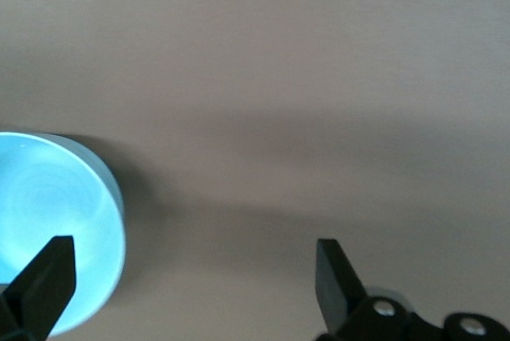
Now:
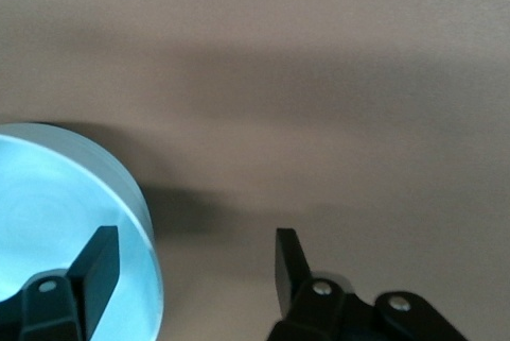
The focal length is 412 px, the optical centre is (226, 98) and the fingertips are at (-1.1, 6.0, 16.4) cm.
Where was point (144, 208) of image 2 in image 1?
[120, 200]
